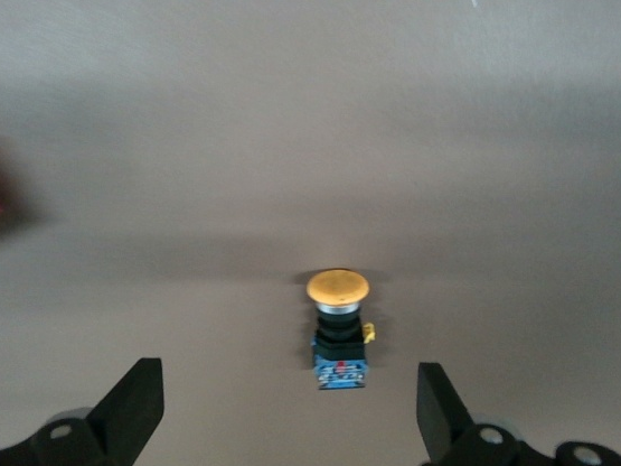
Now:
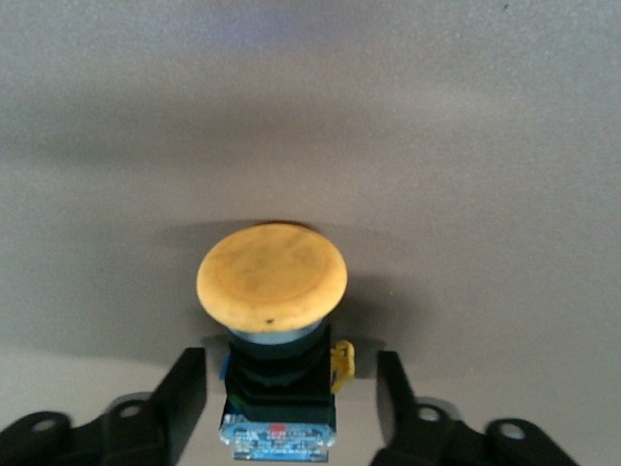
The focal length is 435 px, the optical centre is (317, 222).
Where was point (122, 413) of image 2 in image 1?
on the gripper
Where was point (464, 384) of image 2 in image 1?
[428, 349]
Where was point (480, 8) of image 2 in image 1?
[406, 185]
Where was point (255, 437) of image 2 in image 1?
[330, 372]
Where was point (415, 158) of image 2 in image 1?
[390, 238]
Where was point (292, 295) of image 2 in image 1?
[349, 291]
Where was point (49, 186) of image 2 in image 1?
[241, 258]
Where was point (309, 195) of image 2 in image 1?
[349, 255]
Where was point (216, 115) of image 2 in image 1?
[314, 226]
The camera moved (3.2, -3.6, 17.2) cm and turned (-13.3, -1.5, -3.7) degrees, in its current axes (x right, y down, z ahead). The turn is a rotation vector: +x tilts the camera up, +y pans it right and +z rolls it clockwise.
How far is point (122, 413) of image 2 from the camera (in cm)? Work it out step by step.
In image 1: it moves with the camera, so can't triangulate
Estimated depth ~ 11.1 cm
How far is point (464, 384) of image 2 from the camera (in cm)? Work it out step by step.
In image 1: (428, 349)
Lens distortion: small
With the camera's turn undone = (428, 349) rotated by (13.3, 1.5, 3.7) degrees = (430, 252)
Parallax in y = 252 - 384 = -132 px
Pixels from centre = 252 - 222 = 30 px
Depth = (focal length * move down - pixels from centre * move ahead) / parallax = (435 * (-3.6) - 30 * 17.2) / (-132) = (-1566 - 516) / (-132) = -2082 / (-132) = 15.8 cm
